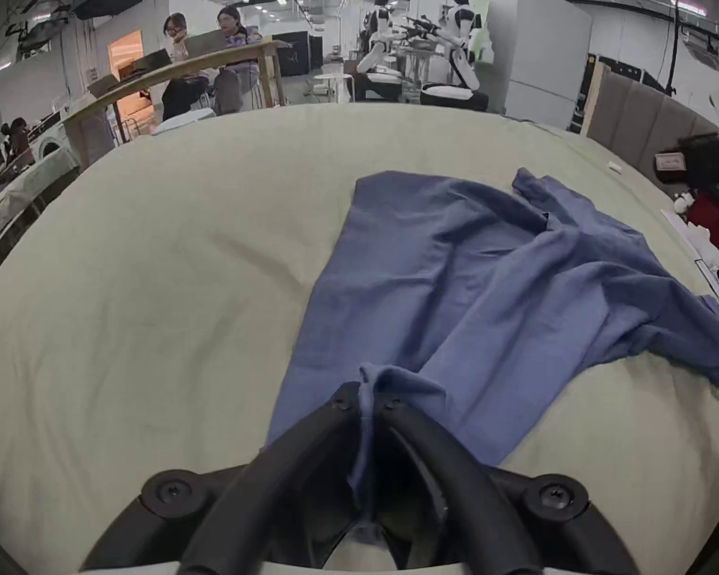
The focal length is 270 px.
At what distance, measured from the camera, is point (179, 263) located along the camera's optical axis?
227mm

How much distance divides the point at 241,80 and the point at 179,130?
156.6 cm

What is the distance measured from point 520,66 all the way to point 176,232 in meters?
3.360

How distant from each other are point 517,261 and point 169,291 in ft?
0.998

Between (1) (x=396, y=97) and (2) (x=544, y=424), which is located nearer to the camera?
(2) (x=544, y=424)

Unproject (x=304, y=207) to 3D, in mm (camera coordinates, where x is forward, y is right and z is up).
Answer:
(286, -62, 88)

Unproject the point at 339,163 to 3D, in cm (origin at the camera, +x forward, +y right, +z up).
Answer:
(36.7, -3.0, 18.3)

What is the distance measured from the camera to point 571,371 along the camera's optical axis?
150mm

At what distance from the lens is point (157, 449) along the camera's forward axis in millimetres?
118

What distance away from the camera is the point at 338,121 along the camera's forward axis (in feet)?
1.772

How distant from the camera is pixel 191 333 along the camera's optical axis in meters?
0.178

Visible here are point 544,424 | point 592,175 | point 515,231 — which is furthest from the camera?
point 592,175

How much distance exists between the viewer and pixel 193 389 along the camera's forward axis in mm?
149

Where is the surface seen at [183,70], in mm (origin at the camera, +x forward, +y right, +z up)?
(966, -1016, 1218)

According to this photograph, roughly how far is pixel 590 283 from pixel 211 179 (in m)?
0.501

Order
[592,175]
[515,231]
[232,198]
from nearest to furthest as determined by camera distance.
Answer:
[515,231], [232,198], [592,175]

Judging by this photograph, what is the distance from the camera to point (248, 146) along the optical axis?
17.32 inches

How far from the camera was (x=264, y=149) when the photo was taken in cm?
42.1

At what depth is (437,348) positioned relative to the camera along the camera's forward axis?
16.8 cm

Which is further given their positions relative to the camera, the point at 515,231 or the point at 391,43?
the point at 391,43

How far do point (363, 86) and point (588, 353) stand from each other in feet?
11.679

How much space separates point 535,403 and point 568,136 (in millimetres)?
1072

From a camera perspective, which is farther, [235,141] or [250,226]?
[235,141]
